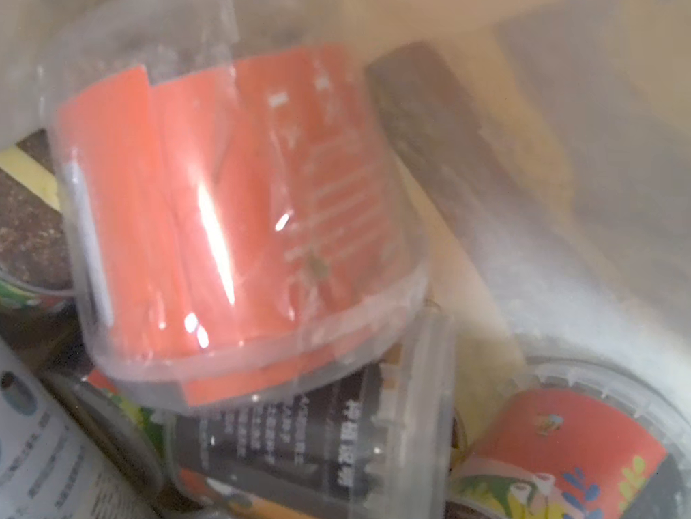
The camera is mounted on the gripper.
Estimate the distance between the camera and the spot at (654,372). 18.8 cm.
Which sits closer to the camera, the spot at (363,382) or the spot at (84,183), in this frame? The spot at (84,183).
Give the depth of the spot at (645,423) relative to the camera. 17.5 cm.
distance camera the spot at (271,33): 9.1 cm.
